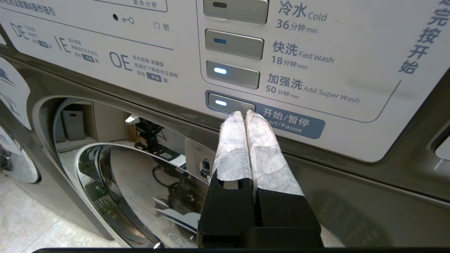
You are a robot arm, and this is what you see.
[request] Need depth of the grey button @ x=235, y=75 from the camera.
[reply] The depth is 14.1 centimeters.
